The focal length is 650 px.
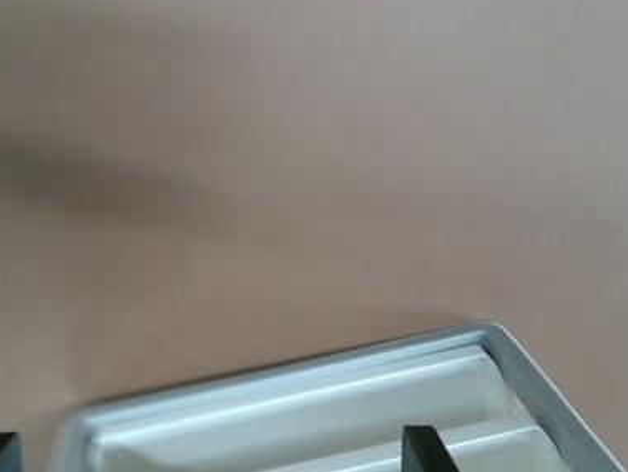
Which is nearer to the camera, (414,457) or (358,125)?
(414,457)

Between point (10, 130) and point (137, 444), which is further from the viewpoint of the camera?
point (137, 444)

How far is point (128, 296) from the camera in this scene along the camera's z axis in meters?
0.38

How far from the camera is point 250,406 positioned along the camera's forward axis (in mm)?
399

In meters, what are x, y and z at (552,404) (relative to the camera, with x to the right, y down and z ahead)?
(0.125, 0.088, 0.356)

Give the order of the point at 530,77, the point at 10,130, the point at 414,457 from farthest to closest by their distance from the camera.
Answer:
the point at 530,77
the point at 10,130
the point at 414,457

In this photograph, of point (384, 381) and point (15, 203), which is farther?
point (384, 381)

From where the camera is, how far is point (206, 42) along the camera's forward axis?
327mm

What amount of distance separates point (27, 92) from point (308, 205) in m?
0.17

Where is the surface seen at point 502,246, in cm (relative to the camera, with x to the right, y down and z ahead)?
(11.5, 0.6, 40.9)

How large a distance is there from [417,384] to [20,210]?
0.26 m

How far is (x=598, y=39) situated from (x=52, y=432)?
410mm

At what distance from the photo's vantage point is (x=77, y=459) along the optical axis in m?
0.37

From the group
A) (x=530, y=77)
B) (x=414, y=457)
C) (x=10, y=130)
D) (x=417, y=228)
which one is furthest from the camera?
(x=417, y=228)

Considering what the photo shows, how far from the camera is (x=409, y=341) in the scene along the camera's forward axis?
417 mm

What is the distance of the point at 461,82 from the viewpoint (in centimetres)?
35.8

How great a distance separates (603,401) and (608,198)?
0.16m

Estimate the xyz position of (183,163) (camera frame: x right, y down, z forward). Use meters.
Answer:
(-0.073, -0.040, 0.353)

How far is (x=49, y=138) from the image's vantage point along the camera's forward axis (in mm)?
334

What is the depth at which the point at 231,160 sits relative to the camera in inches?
14.04

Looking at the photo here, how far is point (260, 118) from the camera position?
1.145 ft

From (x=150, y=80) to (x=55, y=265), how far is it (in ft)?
0.41

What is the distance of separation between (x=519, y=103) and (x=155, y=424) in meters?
0.29
